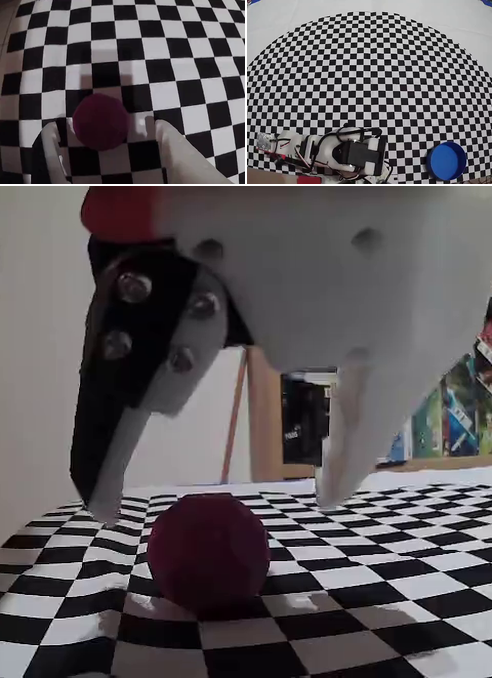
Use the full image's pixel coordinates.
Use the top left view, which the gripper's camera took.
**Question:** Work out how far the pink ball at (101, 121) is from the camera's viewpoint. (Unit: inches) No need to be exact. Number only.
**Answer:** 4

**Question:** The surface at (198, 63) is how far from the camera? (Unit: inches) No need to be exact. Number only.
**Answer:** 6

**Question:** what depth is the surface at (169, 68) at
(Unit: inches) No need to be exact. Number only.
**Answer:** 6

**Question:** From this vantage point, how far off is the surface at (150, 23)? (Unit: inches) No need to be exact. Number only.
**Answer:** 7

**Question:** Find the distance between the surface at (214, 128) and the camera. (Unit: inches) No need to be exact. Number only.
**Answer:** 6

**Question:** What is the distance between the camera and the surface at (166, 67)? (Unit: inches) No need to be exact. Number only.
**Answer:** 6

